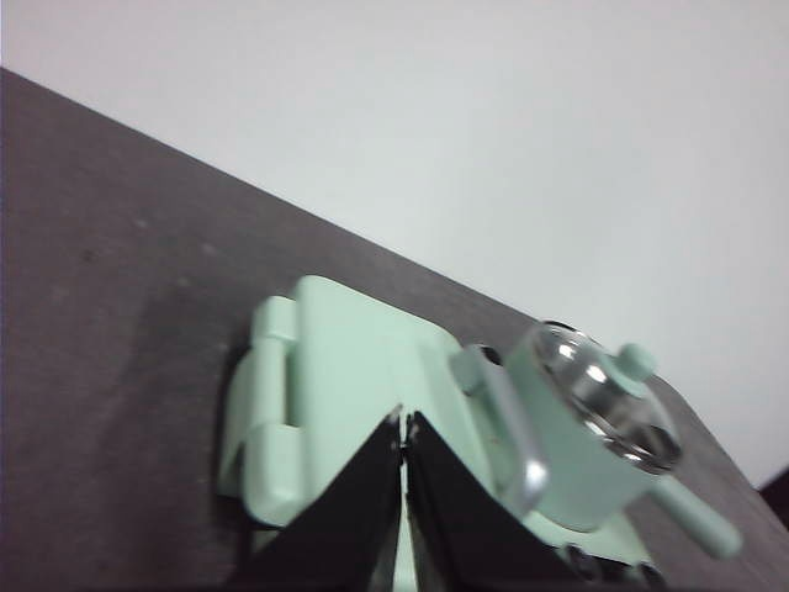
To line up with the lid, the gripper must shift right.
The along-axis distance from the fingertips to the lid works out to 295 mm.
